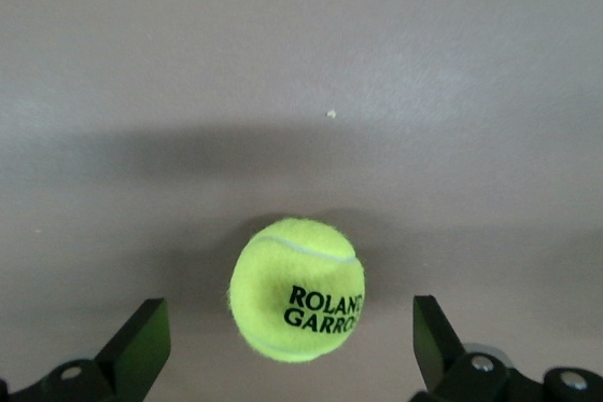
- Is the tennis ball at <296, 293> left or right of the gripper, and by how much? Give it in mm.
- Right: 1 millimetre
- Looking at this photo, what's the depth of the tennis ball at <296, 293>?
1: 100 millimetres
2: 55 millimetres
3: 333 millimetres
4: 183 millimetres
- 4
